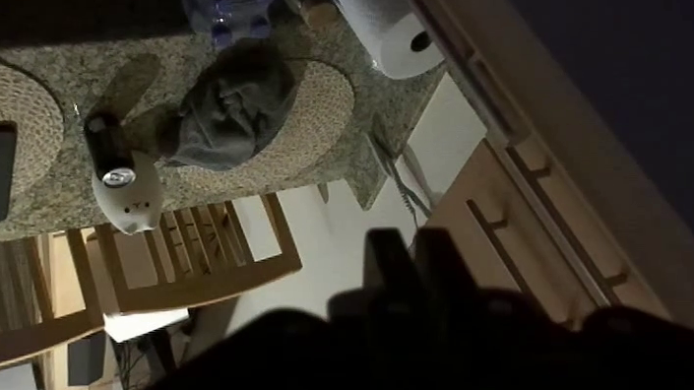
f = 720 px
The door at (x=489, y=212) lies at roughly 79 centimeters from the camera.
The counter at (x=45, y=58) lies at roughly 102 centimeters from the camera.
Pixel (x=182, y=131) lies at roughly 124 centimeters from the camera.
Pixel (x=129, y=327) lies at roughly 201 centimeters from the camera.
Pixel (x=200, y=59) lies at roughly 115 centimeters from the camera.
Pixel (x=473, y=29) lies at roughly 23 centimeters from the camera.
